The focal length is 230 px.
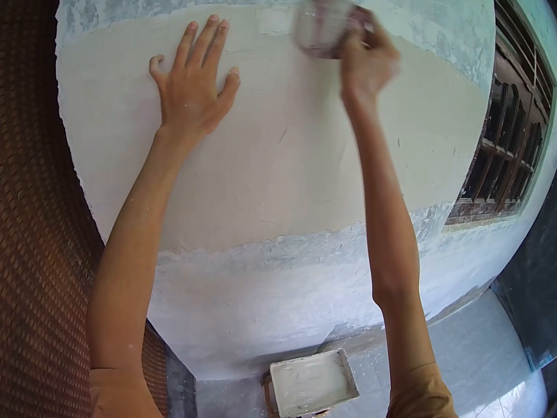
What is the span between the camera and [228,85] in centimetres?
25.1

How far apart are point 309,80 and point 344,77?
0.092m

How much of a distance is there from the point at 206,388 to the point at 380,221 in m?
1.454

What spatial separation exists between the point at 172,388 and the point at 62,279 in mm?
1187

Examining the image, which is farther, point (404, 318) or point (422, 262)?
point (422, 262)

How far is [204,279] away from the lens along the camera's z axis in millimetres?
503

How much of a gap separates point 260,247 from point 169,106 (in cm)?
33.0

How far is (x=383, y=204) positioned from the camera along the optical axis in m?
0.244

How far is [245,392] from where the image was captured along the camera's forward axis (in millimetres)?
1075

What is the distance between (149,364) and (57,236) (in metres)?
1.044

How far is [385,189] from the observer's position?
9.38 inches

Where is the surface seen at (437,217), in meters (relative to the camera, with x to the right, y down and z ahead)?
(0.466, 0.025, 0.555)

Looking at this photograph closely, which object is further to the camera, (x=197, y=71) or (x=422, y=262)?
(x=422, y=262)

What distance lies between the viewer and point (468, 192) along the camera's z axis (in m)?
0.608

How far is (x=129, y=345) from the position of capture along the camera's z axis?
0.151m

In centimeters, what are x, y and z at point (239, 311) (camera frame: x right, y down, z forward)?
(-11.1, 30.3, 62.2)

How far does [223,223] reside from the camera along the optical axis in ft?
1.379

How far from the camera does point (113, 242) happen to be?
0.173 m

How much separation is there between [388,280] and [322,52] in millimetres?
304

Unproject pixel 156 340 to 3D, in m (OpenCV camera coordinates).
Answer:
(-0.762, 0.846, 1.137)
